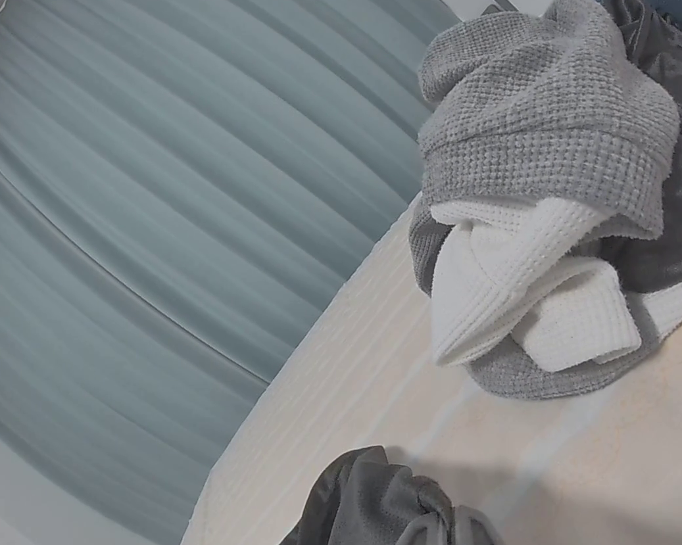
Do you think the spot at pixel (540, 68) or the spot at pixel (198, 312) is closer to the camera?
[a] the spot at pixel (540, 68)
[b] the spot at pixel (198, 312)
[a] the spot at pixel (540, 68)
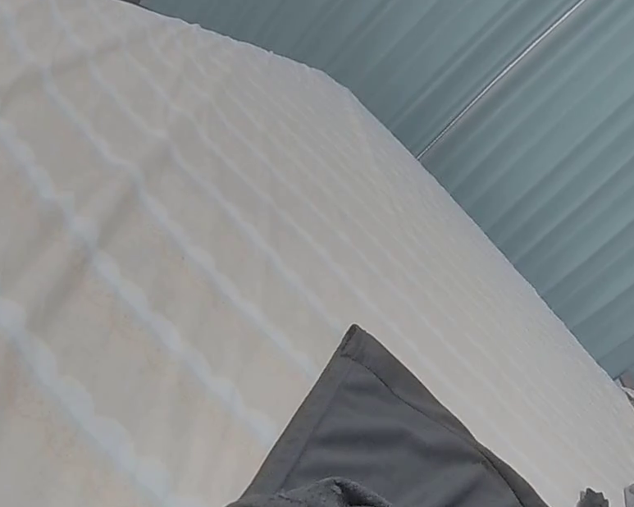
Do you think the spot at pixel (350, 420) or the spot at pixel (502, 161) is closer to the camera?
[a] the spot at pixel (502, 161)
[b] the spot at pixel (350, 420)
[b] the spot at pixel (350, 420)
